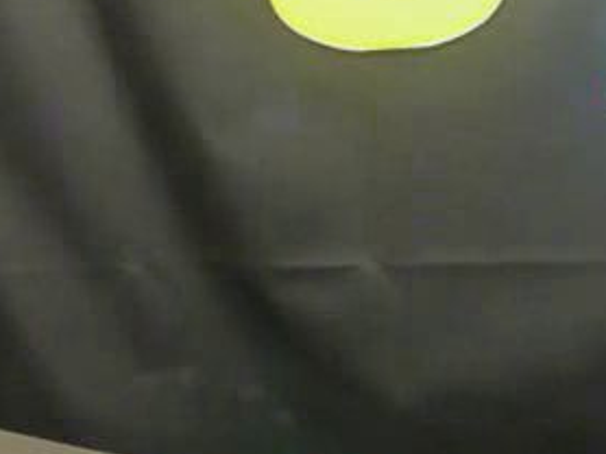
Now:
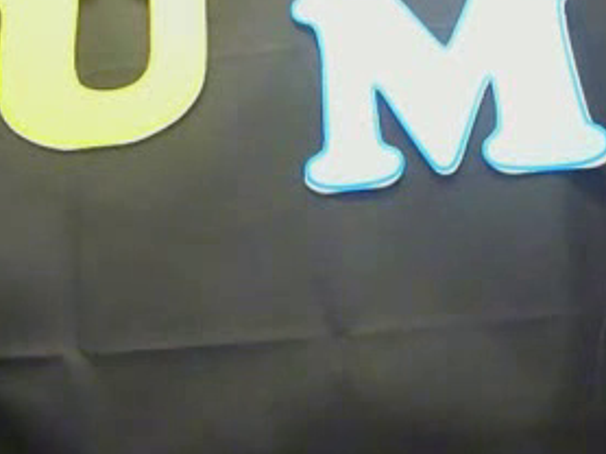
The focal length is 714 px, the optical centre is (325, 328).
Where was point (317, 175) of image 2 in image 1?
out of view
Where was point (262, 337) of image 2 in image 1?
[571, 259]
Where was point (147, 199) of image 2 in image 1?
[447, 107]
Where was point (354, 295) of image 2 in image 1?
out of view
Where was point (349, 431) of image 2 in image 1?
out of view
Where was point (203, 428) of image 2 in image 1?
[504, 345]
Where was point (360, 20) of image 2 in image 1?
out of view
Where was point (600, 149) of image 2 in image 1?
out of view
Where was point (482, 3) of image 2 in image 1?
out of view
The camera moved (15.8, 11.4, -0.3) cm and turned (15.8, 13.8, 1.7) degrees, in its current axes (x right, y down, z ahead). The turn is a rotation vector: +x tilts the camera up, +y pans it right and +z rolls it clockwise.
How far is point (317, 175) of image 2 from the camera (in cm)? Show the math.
Match in image 1: out of view, so can't triangulate
Estimated depth ≈ 79.9 cm
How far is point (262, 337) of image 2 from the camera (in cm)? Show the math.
Match in image 1: (571, 259)
Lens distortion: too large to triangulate
Estimated depth ≈ 81.3 cm
